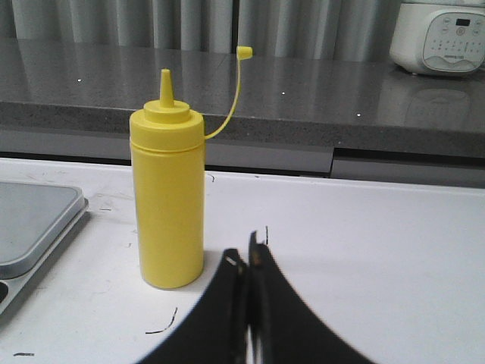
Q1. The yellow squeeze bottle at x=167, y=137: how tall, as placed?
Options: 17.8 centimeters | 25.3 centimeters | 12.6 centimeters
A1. 17.8 centimeters

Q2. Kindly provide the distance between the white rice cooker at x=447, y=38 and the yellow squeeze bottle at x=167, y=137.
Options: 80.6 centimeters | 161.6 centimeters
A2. 80.6 centimeters

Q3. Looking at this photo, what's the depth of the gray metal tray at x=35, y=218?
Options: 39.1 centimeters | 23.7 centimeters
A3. 39.1 centimeters

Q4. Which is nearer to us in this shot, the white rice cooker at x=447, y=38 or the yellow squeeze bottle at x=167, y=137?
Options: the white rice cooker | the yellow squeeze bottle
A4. the yellow squeeze bottle

